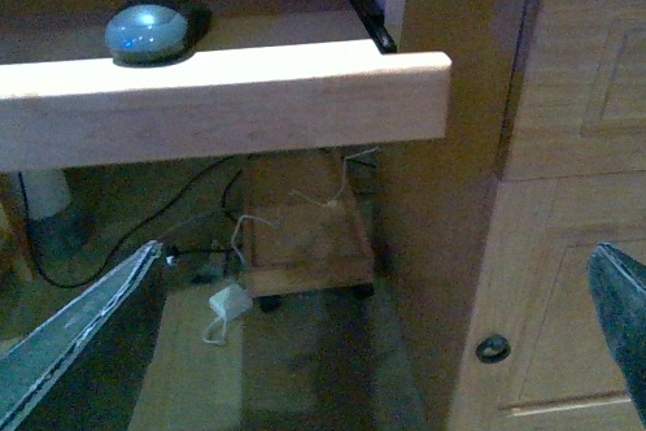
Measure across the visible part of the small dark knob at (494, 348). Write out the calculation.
True size ≈ 4.1 cm
Opposite edges: (476, 348), (510, 348)
Apparent size = 510 - 476 = 34 px
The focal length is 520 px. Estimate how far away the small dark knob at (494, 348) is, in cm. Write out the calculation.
Depth = focal length × true size / apparent size = 520 × 4.1 / 34 = 62.7 cm
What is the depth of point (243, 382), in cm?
90.1
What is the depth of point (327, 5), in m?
0.386
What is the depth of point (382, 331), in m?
0.968
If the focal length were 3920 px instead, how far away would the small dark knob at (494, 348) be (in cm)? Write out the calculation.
Depth = focal length × true size / apparent size = 3920 × 4.1 / 34 = 472.7 cm
